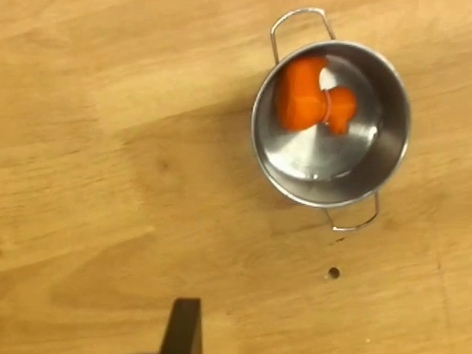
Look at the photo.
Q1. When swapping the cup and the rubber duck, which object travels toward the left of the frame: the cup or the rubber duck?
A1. The cup

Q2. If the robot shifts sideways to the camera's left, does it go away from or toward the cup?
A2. Away from

